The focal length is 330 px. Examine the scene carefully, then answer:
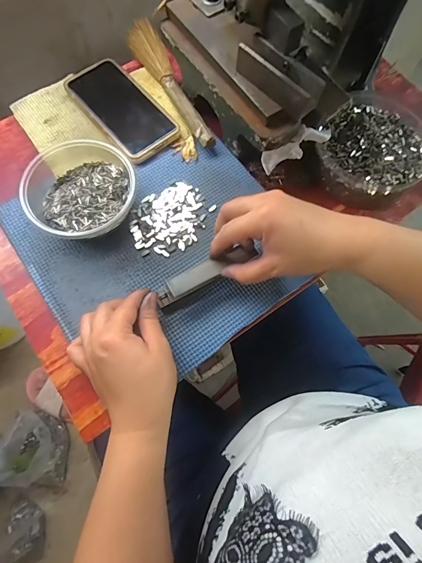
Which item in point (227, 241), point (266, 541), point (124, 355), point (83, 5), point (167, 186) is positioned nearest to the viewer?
point (266, 541)

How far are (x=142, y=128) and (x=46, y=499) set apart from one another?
957 mm

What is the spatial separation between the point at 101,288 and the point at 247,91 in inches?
10.20

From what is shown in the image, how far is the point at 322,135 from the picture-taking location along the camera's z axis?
35.8cm

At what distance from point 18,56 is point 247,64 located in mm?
454

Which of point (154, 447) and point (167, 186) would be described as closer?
point (154, 447)

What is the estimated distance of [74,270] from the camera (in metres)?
0.35

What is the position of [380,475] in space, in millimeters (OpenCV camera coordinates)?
(99, 113, 190)

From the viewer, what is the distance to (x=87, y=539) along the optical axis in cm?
24.5

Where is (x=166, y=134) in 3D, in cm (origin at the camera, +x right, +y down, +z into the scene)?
(-5.4, -18.0, 39.9)

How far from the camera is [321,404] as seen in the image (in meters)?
0.37

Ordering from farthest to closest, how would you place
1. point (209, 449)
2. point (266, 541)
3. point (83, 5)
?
point (83, 5), point (209, 449), point (266, 541)

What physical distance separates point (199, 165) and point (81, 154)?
13.6 centimetres

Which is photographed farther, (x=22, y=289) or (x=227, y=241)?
(x=22, y=289)

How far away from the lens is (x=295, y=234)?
0.872ft

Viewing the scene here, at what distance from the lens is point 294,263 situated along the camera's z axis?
0.28 m

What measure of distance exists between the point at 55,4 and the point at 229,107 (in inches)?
15.37

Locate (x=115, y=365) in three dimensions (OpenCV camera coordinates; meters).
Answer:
(-0.078, 0.068, 0.264)

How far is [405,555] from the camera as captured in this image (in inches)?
6.19

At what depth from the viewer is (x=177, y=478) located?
0.41 meters

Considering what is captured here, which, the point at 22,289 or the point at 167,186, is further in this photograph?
the point at 167,186

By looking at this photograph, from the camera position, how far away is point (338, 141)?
1.274ft

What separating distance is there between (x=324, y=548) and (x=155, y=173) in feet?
1.23
